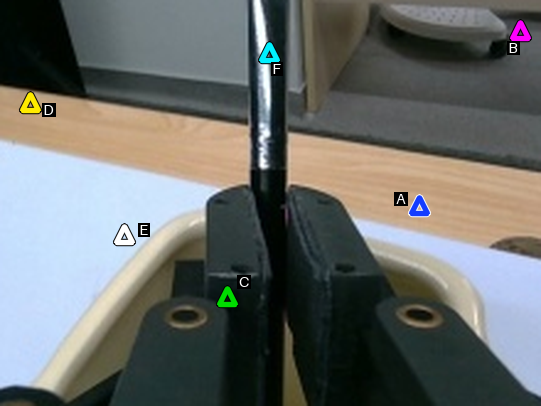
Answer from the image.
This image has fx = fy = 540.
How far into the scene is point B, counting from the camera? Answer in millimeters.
approx. 1865 mm
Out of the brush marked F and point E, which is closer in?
the brush marked F
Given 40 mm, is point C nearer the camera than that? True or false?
false
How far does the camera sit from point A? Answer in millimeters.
approx. 325 mm
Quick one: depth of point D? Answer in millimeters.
approx. 470 mm
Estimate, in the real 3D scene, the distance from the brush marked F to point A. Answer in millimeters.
approx. 252 mm
